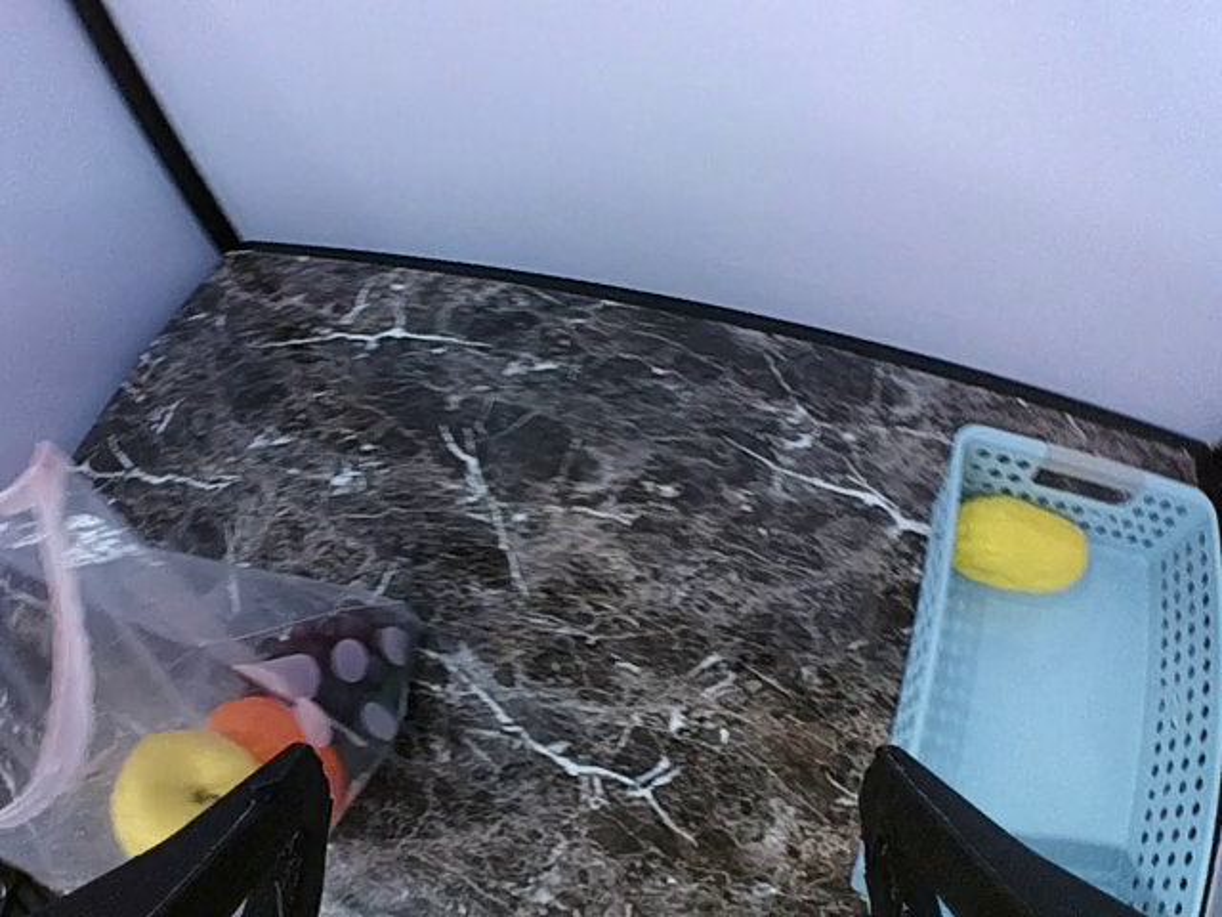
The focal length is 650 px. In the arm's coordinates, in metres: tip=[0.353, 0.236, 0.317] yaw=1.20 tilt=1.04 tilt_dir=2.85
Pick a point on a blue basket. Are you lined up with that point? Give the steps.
Blue basket: at (1066, 707)
Going straight down, the gripper lands at: (661, 829)
Offset right in the picture ≈ 0.274 m
Offset up in the picture ≈ 0.039 m
Picture right, in the arm's axes = (cos(yaw), sin(yaw)) = (cos(1.20), sin(1.20)) = (0.362, 0.932)
Picture up, in the arm's axes = (-sin(yaw), cos(yaw)) = (-0.932, 0.362)
Move = offset right × picture right + offset up × picture up = 0.274 × (0.362, 0.932) + 0.039 × (-0.932, 0.362) = (0.063, 0.269) m
New position = tip + move = (0.353, 0.236) + (0.063, 0.269) = (0.416, 0.505) m
Distance to move = √(0.063² + 0.269²) = 0.276 m
Lined up (within 0.02 m)? 0.276 ≥ 0.02, so no
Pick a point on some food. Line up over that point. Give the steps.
Food: at (176, 772)
Going straight down, the gripper lands at: (661, 829)
Offset right in the picture ≈ -0.194 m
Offset up in the picture ≈ 0.001 m
Picture right, in the arm's axes = (cos(yaw), sin(yaw)) = (cos(1.20), sin(1.20)) = (0.362, 0.932)
Picture up, in the arm's axes = (-sin(yaw), cos(yaw)) = (-0.932, 0.362)
Move = offset right × picture right + offset up × picture up = -0.194 × (0.362, 0.932) + 0.001 × (-0.932, 0.362) = (-0.071, -0.180) m
New position = tip + move = (0.353, 0.236) + (-0.071, -0.180) = (0.282, 0.056) m
Distance to move = √((-0.071)² + (-0.180)²) = 0.193 m
Lined up to begin with (within 0.02 m)? 0.193 ≥ 0.02, so no
